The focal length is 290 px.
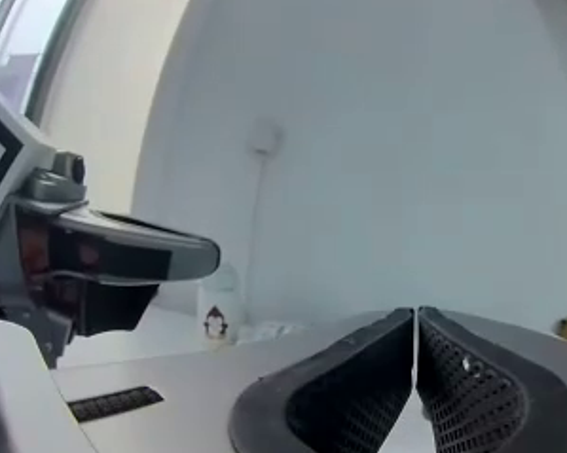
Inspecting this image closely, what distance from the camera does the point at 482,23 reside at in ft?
2.214

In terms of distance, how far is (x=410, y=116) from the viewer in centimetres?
75.1

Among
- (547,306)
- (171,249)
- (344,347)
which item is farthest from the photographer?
(547,306)

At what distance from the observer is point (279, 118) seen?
2.714 feet

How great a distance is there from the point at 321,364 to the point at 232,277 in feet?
1.859

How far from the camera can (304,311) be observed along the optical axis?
84.1cm

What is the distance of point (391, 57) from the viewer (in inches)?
29.57

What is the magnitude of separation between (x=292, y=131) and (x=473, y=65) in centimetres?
64.2

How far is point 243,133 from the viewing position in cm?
84.8

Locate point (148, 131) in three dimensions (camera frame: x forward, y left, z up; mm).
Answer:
(879, 419, 263)

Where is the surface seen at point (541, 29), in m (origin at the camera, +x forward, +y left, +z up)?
(0.618, -0.931, 0.766)

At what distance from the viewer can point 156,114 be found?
0.873 meters

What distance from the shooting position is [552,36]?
0.609 metres

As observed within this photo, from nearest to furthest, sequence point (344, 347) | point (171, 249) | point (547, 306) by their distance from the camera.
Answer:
1. point (344, 347)
2. point (171, 249)
3. point (547, 306)

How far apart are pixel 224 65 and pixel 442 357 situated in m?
0.964

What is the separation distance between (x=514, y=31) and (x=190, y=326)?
1.411 metres

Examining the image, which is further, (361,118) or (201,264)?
(361,118)

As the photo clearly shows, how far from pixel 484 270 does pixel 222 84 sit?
99.1 centimetres

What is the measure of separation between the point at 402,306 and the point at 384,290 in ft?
0.244

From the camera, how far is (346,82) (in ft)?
2.575

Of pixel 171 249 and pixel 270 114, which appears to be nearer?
pixel 171 249

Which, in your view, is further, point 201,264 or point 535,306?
point 535,306

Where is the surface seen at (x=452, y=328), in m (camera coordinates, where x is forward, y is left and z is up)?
(0.086, -0.054, -0.038)
